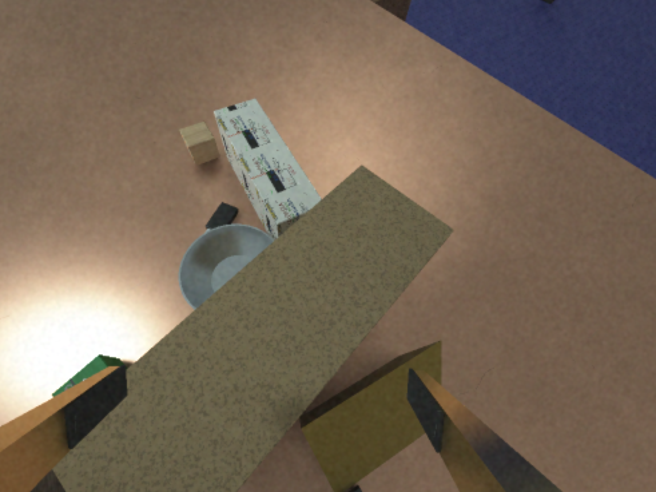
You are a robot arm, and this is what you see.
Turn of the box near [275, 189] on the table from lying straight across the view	60°
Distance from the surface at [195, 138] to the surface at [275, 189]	5.6 inches
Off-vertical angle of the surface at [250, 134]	90°
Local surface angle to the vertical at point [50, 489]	1°
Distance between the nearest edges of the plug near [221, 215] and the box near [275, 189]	0.7 inches
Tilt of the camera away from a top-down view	28°
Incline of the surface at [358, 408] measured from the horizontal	55°
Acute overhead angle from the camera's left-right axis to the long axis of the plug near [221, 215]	69°
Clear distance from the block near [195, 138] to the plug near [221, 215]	2.7 inches
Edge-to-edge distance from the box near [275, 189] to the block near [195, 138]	0.3 inches
